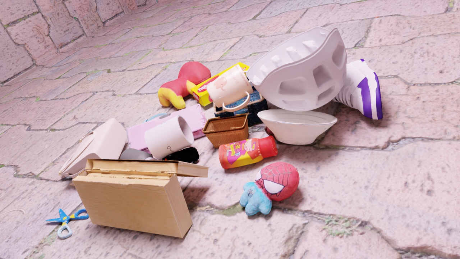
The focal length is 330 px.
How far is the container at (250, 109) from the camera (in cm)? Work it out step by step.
Edge pixels: (215, 116), (262, 96)
True size across the line of sight: about 14.8 cm
Size in the image = sqrt((262 - 215)^2 + (116 - 96)^2) = 51 px
Depth = focal length * true size / size in the image = 330 * 14.8 / 51 = 95.8 cm
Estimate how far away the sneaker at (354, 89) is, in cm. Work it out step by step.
Edge pixels: (363, 59), (363, 115)
True size across the line of sight: about 13.8 cm
Size in the image = 115 - 59 = 56 px
Depth = focal length * true size / size in the image = 330 * 13.8 / 56 = 81.3 cm
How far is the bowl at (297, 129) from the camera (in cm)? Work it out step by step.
Edge pixels: (257, 115), (337, 120)
True size across the line of sight: about 18.3 cm
Size in the image = sqrt((337 - 257)^2 + (120 - 115)^2) = 80 px
Depth = focal length * true size / size in the image = 330 * 18.3 / 80 = 75.5 cm
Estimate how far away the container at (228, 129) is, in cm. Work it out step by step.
Edge pixels: (202, 131), (248, 125)
True size across the line of sight: about 11.9 cm
Size in the image = sqrt((248 - 202)^2 + (131 - 125)^2) = 46 px
Depth = focal length * true size / size in the image = 330 * 11.9 / 46 = 85.4 cm
